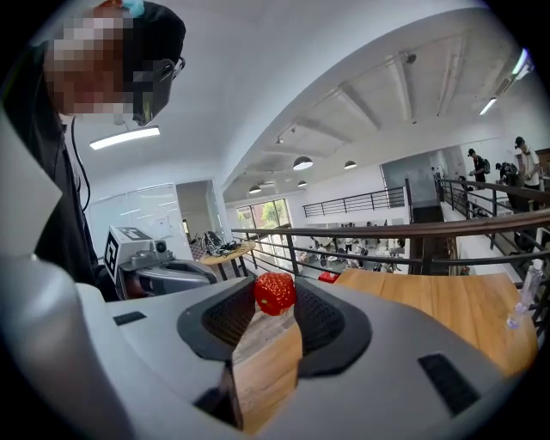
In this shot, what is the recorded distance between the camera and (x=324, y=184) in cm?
560.2

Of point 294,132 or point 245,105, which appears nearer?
point 245,105

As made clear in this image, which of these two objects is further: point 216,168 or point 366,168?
point 366,168

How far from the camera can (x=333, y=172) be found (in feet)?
16.709

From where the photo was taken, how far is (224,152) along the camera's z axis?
6.898ft

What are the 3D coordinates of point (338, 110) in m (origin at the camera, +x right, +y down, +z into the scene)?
(1.504, -2.598, 2.431)

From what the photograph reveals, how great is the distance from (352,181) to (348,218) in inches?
60.93

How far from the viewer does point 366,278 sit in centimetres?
56.2

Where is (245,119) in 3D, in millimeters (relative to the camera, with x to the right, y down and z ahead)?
(-363, -1168, 1314)

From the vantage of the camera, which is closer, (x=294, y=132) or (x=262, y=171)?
(x=294, y=132)

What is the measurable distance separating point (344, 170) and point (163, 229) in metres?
5.971

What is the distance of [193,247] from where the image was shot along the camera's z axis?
334.4 cm

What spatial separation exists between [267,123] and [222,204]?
6.279ft

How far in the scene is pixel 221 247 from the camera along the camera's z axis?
5.538 feet

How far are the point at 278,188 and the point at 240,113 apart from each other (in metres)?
4.142

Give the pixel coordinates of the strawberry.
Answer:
[275,292]

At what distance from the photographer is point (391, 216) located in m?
3.832

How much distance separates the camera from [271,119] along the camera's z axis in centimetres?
94.8
